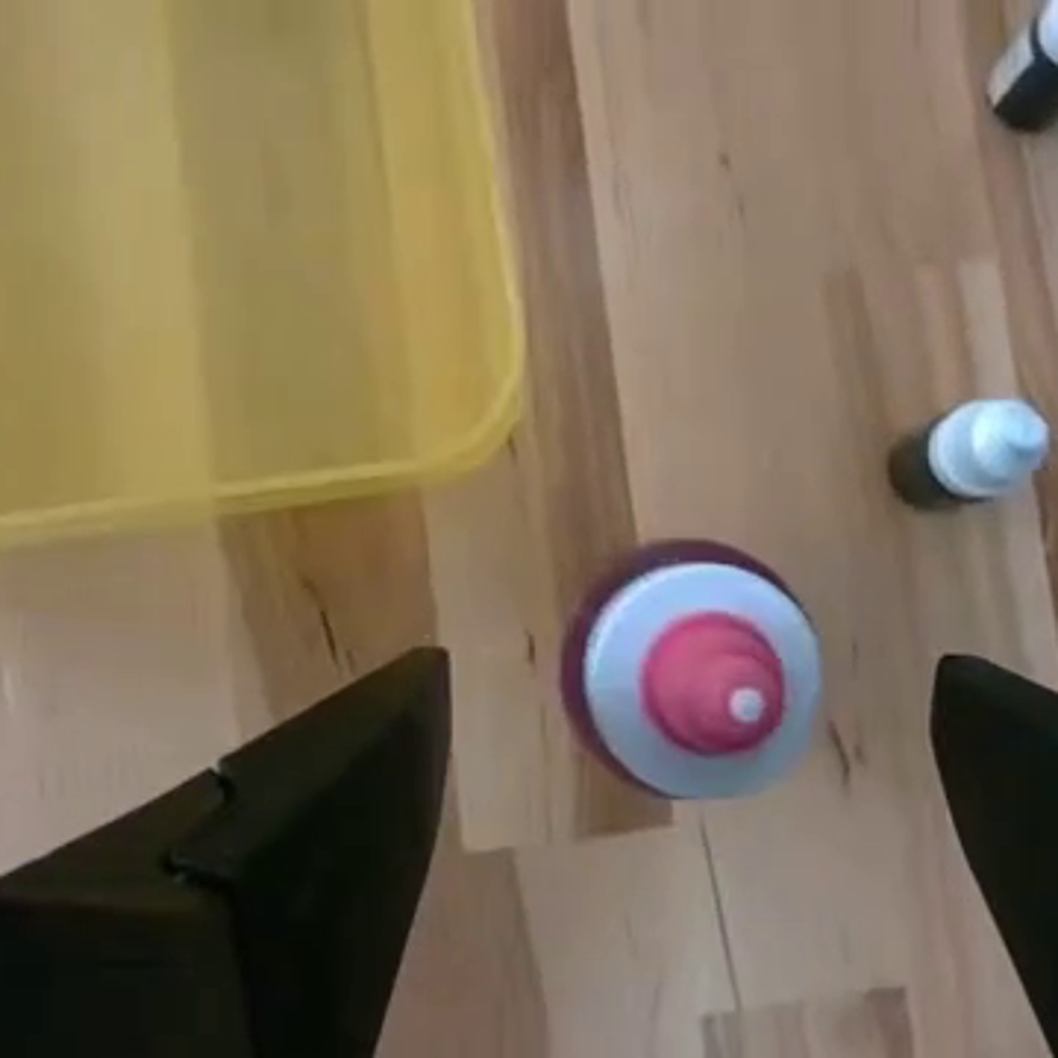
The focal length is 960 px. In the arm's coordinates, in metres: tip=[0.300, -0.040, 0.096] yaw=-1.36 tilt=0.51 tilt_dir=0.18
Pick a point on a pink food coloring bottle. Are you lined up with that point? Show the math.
Pink food coloring bottle: pixel (689, 674)
Spot straight below the gripper: (712, 704)
Gap right in the picture ≈ -0.003 m
Gap up in the picture ≈ 0.003 m
Picture right, in the arm's axes = (cos(yaw), sin(yaw)) = (cos(-1.36), sin(-1.36)) = (0.209, -0.978)
Picture up, in the arm's axes = (-sin(yaw), cos(yaw)) = (0.978, 0.209)
Move = gap right × picture right + gap up × picture up = -0.003 × (0.209, -0.978) + 0.003 × (0.978, 0.209) = (0.002, 0.004) m
Goal = tip + move = (0.300, -0.040) + (0.002, 0.004) = (0.302, -0.036) m
Length of the move = √(0.002² + 0.004²) = 0.004 m
Lined up (within 0.02 m)? 0.004 < 0.02, so yes
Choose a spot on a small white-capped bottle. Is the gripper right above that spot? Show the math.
Small white-capped bottle: pixel (968, 456)
Spot straight below the gripper: (712, 704)
Gap right in the picture ≈ 0.052 m
Gap up in the picture ≈ 0.042 m
Picture right, in the arm's axes = (cos(yaw), sin(yaw)) = (cos(-1.36), sin(-1.36)) = (0.209, -0.978)
Picture up, in the arm's axes = (-sin(yaw), cos(yaw)) = (0.978, 0.209)
Move = gap right × picture right + gap up × picture up = 0.052 × (0.209, -0.978) + 0.042 × (0.978, 0.209) = (0.052, -0.042) m
Goal = tip + move = (0.300, -0.040) + (0.052, -0.042) = (0.352, -0.082) m
Length of the move = √(0.052² + (-0.042)²) = 0.067 m
Lined up (within 0.02 m)? 0.067 ≥ 0.02, so no
